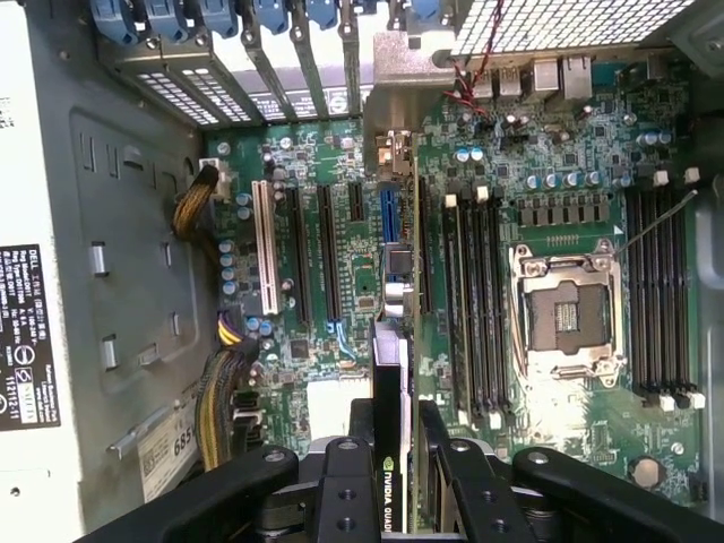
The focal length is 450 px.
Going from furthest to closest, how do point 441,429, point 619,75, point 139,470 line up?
1. point 619,75
2. point 139,470
3. point 441,429

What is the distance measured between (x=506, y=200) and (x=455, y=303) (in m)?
0.076

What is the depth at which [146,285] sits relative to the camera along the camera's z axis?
215 millimetres

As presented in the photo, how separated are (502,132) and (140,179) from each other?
0.719 feet

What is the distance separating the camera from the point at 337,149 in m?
0.292

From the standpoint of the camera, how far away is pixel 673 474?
309 mm

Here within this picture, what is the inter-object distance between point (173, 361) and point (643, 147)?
12.68 inches

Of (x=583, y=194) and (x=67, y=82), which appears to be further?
(x=583, y=194)

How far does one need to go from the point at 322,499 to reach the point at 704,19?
0.939 ft

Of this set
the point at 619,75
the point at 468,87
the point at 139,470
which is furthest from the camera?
the point at 619,75

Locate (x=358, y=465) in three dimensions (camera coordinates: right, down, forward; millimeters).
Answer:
(-1, 44, 103)

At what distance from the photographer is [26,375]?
0.156 m

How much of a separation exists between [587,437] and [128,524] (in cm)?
30.8

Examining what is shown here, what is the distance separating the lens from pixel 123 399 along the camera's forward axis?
18.9cm

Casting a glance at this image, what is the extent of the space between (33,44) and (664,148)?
345mm

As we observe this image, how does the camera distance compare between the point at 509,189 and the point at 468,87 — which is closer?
the point at 468,87

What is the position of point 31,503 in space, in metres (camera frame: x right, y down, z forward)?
(-0.120, 0.082, 0.160)

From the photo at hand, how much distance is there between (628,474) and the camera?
0.309 metres

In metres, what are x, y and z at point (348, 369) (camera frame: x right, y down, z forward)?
(-0.009, 0.063, 0.304)

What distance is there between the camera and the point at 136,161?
0.213 metres

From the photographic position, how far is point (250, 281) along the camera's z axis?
0.297m

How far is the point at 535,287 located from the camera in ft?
0.971

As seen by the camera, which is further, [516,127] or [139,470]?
[516,127]
